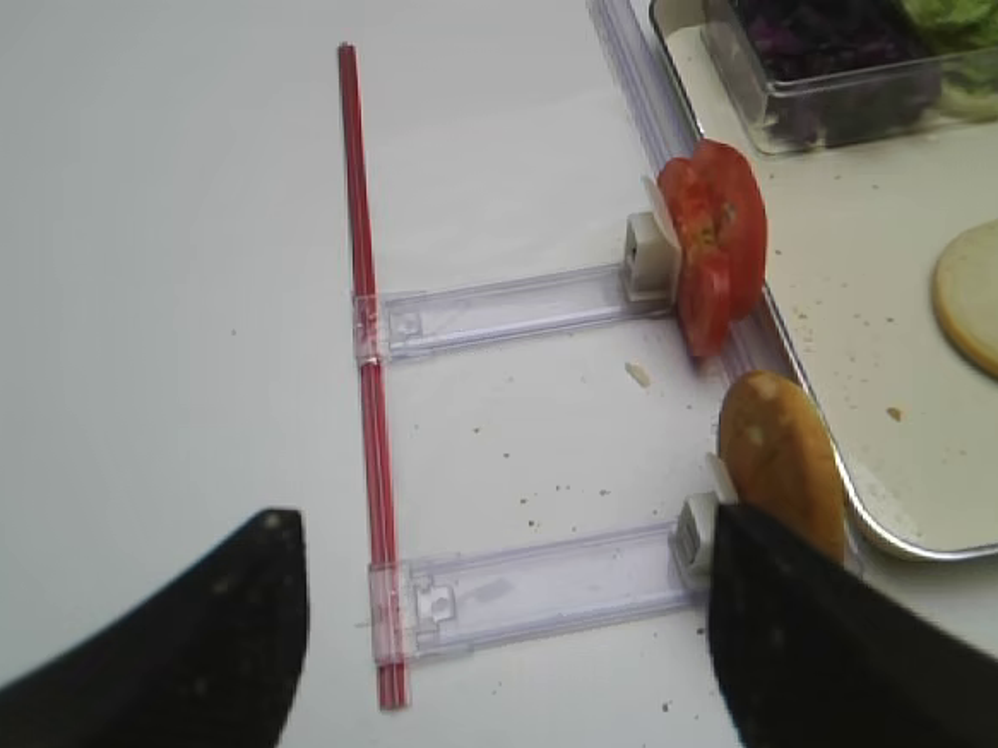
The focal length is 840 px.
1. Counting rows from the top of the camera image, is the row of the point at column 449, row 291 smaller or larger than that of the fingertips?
smaller
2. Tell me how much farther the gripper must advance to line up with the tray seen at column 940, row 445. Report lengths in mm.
213 millimetres
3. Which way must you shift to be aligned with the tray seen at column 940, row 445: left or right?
right
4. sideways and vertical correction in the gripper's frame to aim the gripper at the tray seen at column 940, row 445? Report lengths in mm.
right 184 millimetres, down 88 millimetres
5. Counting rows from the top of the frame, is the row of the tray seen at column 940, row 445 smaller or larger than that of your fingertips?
smaller
